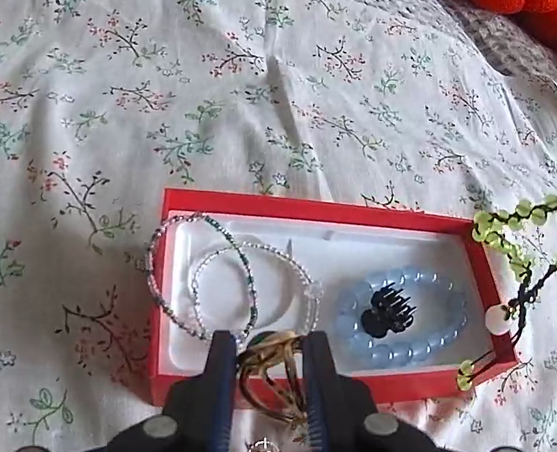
The red box seen at 480,262 lies at a distance from the floral bedspread seen at 63,94 of about 31 cm.
Seen from the camera, the red box seen at 480,262 lies at a depth of 23 cm.
Comparing the floral bedspread seen at 63,94 and the surface at 11,178, the smaller distance from the camera belongs to the surface at 11,178.
The distance from the surface at 350,55 to the surface at 464,239 is 26 cm.
